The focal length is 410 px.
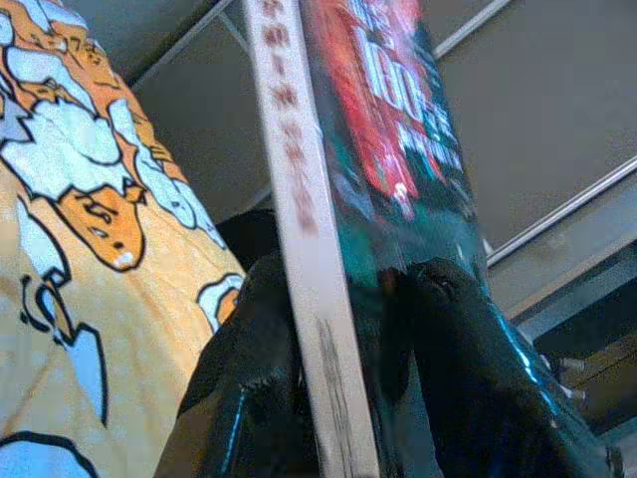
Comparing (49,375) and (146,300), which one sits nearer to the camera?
(49,375)

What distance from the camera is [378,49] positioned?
13.5 cm

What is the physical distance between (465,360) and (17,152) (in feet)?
1.678

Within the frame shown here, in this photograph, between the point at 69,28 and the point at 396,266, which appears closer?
the point at 396,266

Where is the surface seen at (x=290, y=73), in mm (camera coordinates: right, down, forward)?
(-5, -31, 74)

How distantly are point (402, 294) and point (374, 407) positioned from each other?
32 mm

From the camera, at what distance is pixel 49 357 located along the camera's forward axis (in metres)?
0.297

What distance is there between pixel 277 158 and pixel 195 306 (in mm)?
490

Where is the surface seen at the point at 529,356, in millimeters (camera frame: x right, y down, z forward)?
(34, 18, 65)

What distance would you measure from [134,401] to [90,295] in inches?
4.40

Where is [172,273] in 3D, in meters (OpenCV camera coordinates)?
(-0.192, 0.038, 0.527)

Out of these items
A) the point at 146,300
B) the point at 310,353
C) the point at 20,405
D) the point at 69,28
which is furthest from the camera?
the point at 69,28

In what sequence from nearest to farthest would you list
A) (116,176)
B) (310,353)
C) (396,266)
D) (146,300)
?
(310,353) < (396,266) < (146,300) < (116,176)

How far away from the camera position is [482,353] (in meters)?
0.065

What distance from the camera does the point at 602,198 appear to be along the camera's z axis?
4.050 feet

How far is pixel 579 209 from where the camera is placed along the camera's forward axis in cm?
124.7

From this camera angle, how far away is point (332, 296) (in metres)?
0.067

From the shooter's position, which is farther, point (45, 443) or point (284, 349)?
point (45, 443)

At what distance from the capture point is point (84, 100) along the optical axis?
0.613m

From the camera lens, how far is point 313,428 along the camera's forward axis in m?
0.066

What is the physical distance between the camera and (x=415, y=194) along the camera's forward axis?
130 mm

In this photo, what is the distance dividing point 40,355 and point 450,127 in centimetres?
31.1

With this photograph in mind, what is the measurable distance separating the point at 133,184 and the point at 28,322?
0.324 meters
